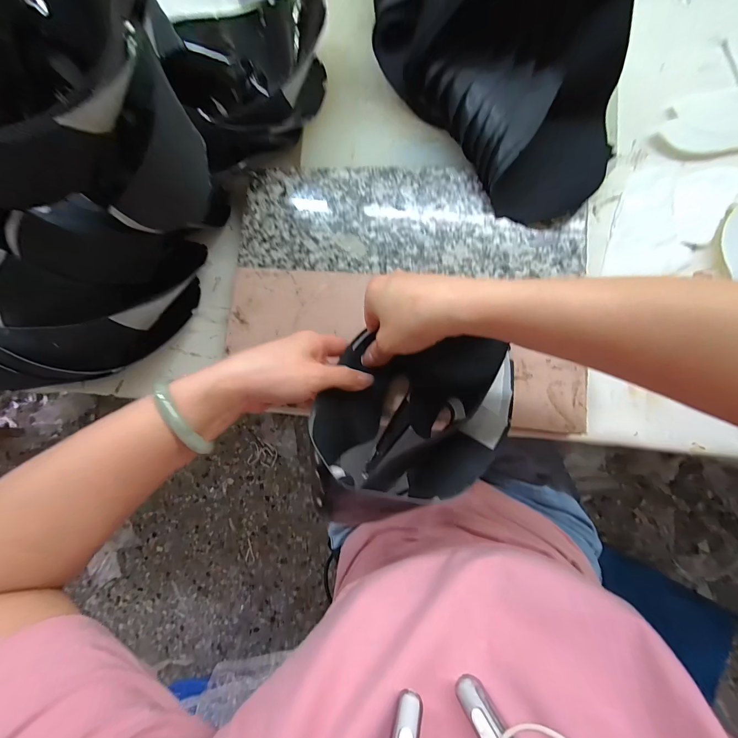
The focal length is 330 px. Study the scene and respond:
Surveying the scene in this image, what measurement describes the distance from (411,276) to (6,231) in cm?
37.6

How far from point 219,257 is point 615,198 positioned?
46.4 cm

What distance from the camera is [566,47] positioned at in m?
0.302

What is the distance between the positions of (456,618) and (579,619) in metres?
0.072

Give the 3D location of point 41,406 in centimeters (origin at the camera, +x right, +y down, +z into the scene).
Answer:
(-123.9, 14.3, 123.3)

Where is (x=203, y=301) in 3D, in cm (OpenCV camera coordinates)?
(-20.3, -8.2, 39.9)

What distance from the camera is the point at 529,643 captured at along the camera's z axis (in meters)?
0.197

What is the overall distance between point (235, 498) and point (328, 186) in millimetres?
1057

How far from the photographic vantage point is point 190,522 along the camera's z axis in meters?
1.114

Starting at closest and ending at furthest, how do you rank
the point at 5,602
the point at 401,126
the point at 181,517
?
the point at 5,602 → the point at 401,126 → the point at 181,517

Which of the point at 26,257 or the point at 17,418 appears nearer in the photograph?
the point at 26,257

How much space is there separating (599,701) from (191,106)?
62.7cm

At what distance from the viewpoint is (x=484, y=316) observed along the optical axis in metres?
0.212

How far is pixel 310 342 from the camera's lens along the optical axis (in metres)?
0.276

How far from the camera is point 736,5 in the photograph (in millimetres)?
351

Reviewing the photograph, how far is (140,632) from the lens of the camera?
1.090m

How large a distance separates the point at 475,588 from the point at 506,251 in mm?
307

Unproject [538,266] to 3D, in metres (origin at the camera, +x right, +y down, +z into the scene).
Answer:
(0.175, -0.105, 0.336)

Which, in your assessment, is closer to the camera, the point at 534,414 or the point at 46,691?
the point at 46,691

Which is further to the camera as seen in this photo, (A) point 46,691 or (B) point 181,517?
(B) point 181,517

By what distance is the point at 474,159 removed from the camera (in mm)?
334

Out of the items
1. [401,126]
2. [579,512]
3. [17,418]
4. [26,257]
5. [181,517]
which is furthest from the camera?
[17,418]

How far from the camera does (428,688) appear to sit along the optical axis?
0.185m
